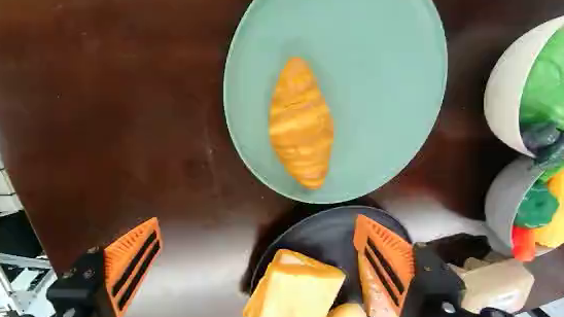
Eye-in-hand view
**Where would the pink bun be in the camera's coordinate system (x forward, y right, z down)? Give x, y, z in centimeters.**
[33.5, 15.4, 15.9]

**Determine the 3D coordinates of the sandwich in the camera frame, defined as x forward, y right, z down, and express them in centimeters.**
[31.5, 4.2, 15.9]

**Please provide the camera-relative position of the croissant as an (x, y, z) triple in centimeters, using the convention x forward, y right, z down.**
[24.4, 4.2, -5.4]

